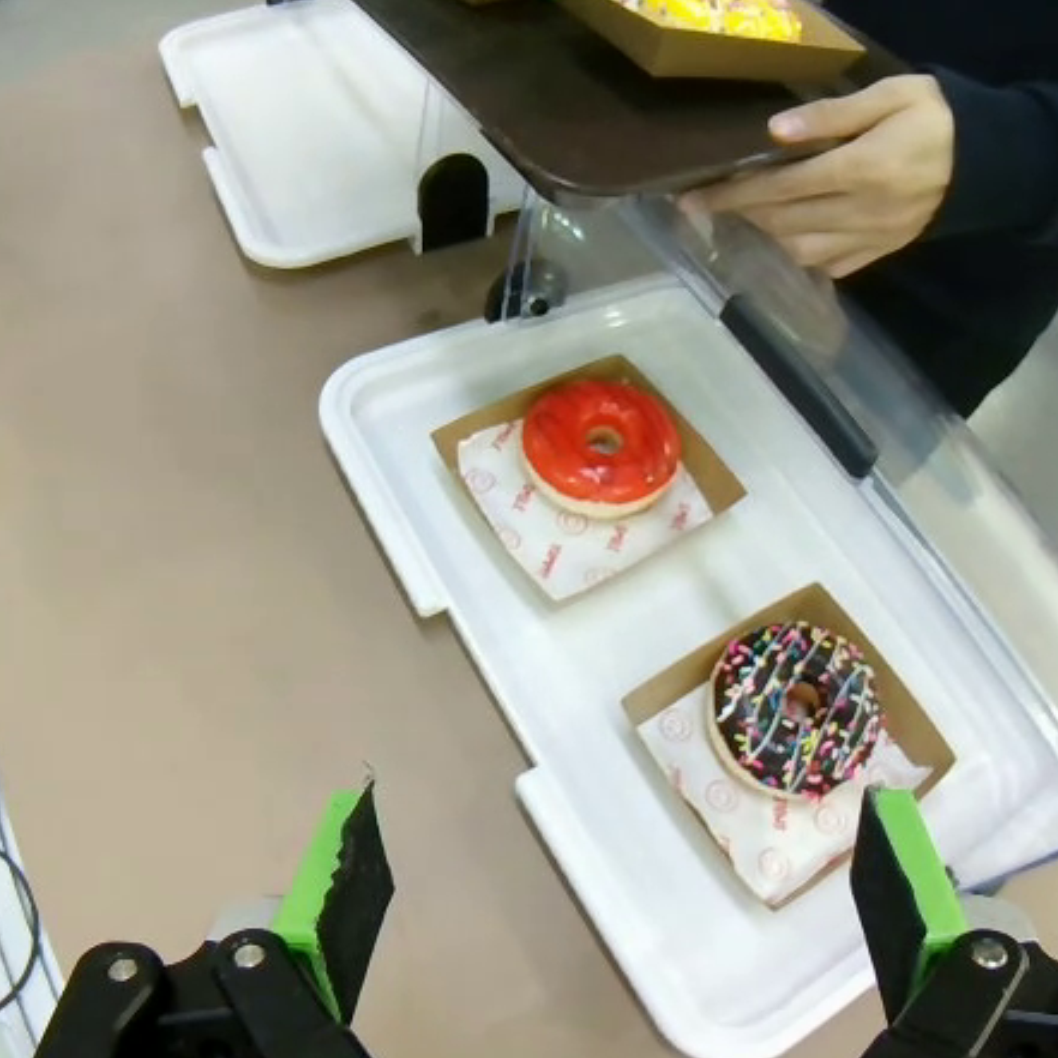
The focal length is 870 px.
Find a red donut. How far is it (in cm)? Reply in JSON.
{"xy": [603, 440], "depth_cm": 50.7}
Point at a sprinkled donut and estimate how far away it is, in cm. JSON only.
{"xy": [795, 723], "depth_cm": 42.7}
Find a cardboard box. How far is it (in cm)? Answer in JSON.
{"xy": [665, 51], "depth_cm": 35.5}
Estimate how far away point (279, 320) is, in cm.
56.0
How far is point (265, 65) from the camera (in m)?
0.71
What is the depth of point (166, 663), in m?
0.43
